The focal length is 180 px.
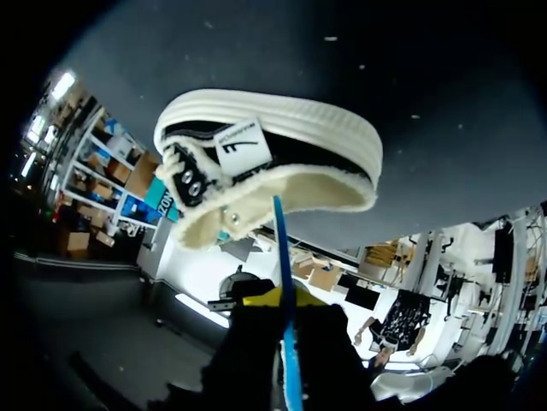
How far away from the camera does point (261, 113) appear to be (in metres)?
0.11

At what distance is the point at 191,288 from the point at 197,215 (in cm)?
405.3

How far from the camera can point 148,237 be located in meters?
3.21

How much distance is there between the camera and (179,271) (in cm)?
336.2

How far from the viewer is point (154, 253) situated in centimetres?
323.3

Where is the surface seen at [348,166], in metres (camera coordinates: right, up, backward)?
(0.039, 0.032, -0.103)

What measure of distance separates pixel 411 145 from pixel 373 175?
0.135ft

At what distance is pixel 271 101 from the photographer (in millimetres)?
111

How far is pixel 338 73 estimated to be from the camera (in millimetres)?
75

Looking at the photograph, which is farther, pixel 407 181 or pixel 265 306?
pixel 407 181

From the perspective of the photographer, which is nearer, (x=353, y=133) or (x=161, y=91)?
(x=353, y=133)

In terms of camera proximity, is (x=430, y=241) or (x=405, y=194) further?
(x=430, y=241)

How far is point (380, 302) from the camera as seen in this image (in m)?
2.81

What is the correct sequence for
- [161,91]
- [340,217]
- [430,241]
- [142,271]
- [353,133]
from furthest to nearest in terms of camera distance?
[142,271] > [430,241] > [340,217] > [161,91] > [353,133]

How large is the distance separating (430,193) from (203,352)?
443.7 cm

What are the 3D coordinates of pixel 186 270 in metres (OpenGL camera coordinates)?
(-2.130, -1.114, -3.360)

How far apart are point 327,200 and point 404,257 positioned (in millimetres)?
3064

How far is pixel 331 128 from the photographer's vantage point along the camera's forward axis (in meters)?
0.10

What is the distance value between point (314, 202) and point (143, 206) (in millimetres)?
3581

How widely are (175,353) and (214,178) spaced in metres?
4.62

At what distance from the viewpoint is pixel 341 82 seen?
0.08 m

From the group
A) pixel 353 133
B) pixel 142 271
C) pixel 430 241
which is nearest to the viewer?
pixel 353 133

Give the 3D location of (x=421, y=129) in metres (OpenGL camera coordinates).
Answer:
(0.089, 0.058, -0.081)
